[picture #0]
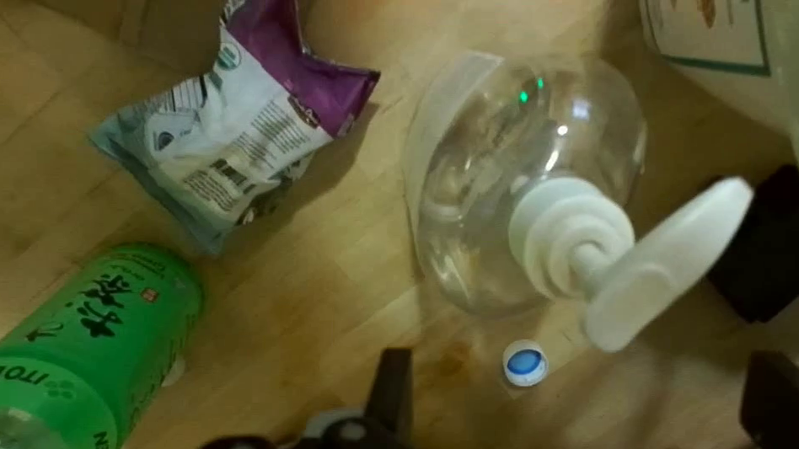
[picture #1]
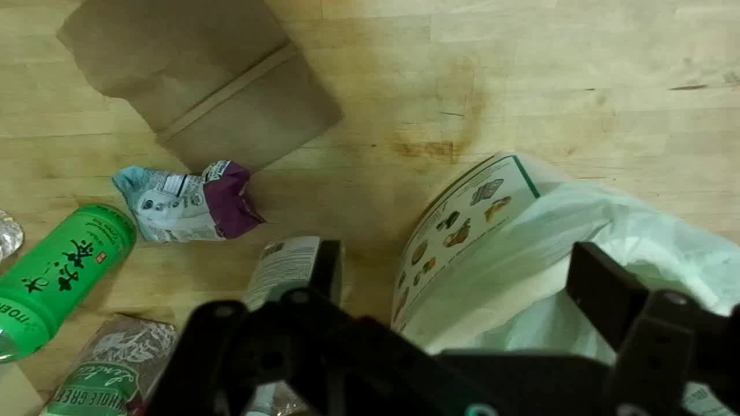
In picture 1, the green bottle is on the left.
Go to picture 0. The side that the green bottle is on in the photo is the left.
